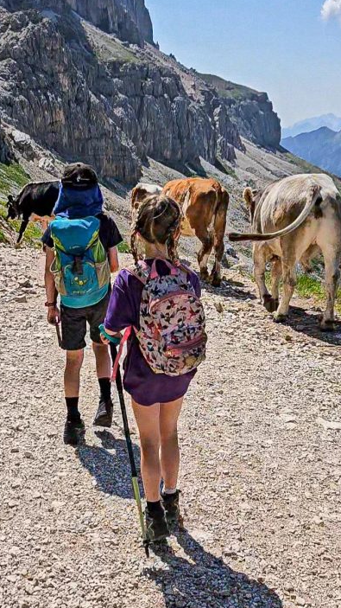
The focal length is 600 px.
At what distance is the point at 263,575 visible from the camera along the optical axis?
5155mm

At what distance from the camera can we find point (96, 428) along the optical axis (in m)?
7.52

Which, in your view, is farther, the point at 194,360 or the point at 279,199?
the point at 279,199

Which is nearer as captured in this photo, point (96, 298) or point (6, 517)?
point (6, 517)

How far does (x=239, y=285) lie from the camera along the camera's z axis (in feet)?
54.1

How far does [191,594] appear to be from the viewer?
4859mm

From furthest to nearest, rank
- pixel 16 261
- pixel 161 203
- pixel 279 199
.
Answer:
pixel 16 261 → pixel 279 199 → pixel 161 203

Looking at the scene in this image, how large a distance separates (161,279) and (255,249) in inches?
346

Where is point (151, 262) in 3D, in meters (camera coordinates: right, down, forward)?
(-0.16, -0.34, 4.93)

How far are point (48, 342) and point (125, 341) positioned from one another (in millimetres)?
5602

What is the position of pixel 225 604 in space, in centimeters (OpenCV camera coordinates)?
(44, 239, 479)

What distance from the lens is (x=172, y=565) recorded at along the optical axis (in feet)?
17.0

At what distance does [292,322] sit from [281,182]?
9.78ft

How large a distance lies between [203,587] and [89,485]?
1.81 meters

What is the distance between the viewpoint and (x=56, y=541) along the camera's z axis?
17.7 ft

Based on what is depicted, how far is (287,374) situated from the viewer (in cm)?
969

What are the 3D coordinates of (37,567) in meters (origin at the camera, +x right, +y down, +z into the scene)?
(-1.13, 2.24, 5.05)

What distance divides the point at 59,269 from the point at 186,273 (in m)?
2.18

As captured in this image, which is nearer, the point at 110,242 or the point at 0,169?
the point at 110,242

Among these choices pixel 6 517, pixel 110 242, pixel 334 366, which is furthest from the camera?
pixel 334 366

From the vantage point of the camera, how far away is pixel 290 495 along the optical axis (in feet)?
20.9

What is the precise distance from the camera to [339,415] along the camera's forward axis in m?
8.32

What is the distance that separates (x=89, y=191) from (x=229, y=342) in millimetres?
5393
